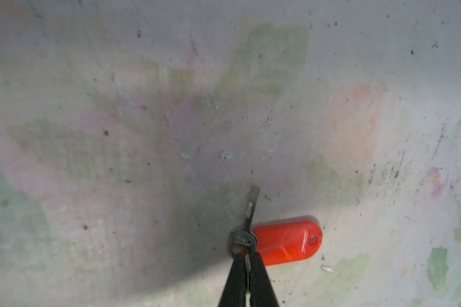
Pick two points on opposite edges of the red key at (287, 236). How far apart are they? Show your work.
Real size ≈ 2.2 cm
Edge pixels: (285, 223), (291, 261)
Size in the image = sqrt((291 - 285)^2 + (261 - 223)^2) = 38 px
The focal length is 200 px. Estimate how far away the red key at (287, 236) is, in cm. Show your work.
Distance = focal length * real size / size in the image = 200 * 2.2 / 38 = 11.6 cm
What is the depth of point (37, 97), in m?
0.068
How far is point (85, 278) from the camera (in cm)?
8.4
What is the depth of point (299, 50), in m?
0.097
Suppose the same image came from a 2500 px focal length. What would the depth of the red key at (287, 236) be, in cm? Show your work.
Distance = focal length * real size / size in the image = 2500 * 2.2 / 38 = 144.7 cm
